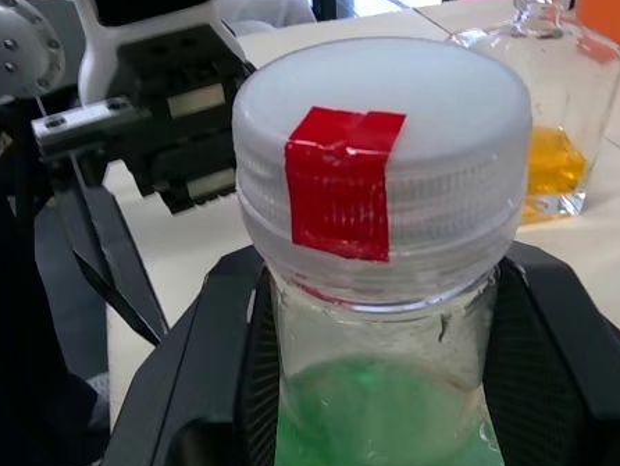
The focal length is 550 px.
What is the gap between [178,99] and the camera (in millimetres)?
172

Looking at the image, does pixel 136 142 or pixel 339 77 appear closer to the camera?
pixel 339 77

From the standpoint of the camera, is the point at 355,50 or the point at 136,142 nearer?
the point at 355,50

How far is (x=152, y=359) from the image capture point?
6.6cm

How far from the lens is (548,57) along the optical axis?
0.30 meters

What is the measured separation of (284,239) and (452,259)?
0.02 metres

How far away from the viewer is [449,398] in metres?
0.08

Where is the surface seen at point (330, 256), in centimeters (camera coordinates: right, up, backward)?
(0.2, -0.3, -6.4)

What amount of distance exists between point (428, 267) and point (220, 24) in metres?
0.14

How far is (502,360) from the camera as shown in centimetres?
7.9

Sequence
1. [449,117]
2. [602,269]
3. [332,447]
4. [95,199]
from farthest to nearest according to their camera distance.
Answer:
1. [602,269]
2. [95,199]
3. [332,447]
4. [449,117]

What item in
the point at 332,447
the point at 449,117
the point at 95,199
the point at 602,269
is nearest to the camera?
the point at 449,117

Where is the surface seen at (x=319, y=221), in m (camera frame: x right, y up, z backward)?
(0.001, 0.001, -0.062)

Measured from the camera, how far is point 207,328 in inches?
2.73

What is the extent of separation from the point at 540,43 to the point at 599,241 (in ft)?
0.44

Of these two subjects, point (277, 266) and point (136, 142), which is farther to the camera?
point (136, 142)

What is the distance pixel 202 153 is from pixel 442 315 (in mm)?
128

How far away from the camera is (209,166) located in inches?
7.29

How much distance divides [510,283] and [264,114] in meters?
0.04

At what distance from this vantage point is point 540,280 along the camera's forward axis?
7.3 cm

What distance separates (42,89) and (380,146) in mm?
242

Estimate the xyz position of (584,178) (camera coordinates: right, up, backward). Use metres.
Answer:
(0.177, 0.035, -0.345)

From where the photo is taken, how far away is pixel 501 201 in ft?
0.21
